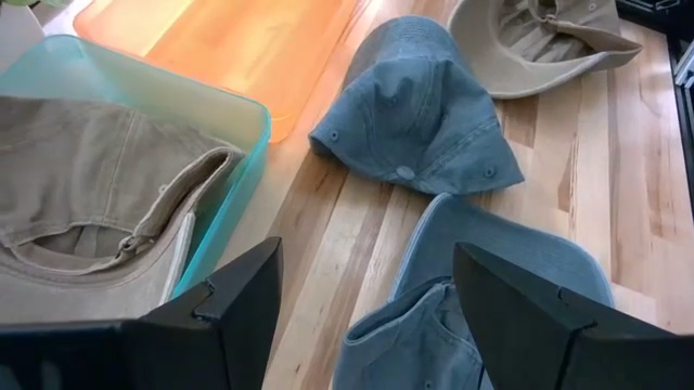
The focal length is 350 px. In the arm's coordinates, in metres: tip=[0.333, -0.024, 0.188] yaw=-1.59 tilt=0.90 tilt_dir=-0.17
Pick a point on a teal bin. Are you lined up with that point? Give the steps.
Teal bin: pixel (71, 69)
Where the gripper would land if lowered straight down: (319, 346)
Error right in the image ≈ -0.220 m
Error up in the image ≈ 0.199 m
Image right, in the arm's axes = (cos(yaw), sin(yaw)) = (cos(-1.59), sin(-1.59)) = (-0.019, -1.000)
Image up, in the arm's axes = (-sin(yaw), cos(yaw)) = (1.000, -0.019)
Move = error right · image right + error up · image up = -0.220 · (-0.019, -1.000) + 0.199 · (1.000, -0.019) = (0.203, 0.216) m
New position = tip + move = (0.333, -0.024) + (0.203, 0.216) = (0.536, 0.192) m
Distance to move = √(0.203² + 0.216²) = 0.296 m
Lined up (within 0.02 m)? 0.296 ≥ 0.02, so no
